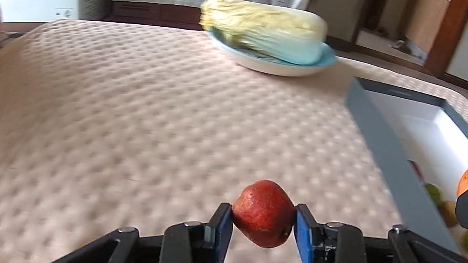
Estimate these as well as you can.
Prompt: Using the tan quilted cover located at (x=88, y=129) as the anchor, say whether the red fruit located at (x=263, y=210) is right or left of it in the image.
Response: right

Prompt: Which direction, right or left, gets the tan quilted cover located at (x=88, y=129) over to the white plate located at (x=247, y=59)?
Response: right

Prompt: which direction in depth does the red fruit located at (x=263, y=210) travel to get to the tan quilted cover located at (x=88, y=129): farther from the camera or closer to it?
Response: farther

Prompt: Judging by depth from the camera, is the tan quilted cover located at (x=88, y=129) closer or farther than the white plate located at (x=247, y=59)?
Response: closer

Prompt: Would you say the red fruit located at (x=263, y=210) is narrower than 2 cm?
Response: no

